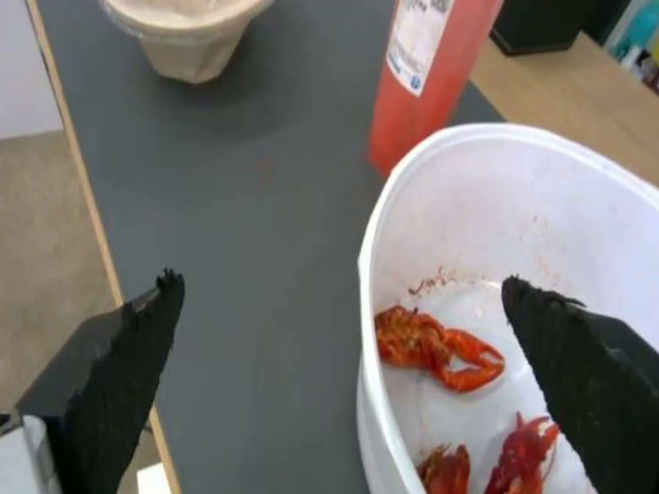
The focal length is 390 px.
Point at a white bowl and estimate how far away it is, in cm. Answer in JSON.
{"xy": [537, 207], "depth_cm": 25.5}
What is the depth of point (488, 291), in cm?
29.1
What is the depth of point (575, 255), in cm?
26.0
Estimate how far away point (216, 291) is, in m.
0.260
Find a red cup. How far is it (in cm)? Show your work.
Location: (424, 72)
Endpoints: (384, 60), (460, 95)
Span in the image = sqrt((460 - 384)^2 + (95 - 60)^2) = 84 px
True span ≈ 6.0 cm
Depth = focal length * true span / span in the image = 390 * 6.0 / 84 = 27.9 cm
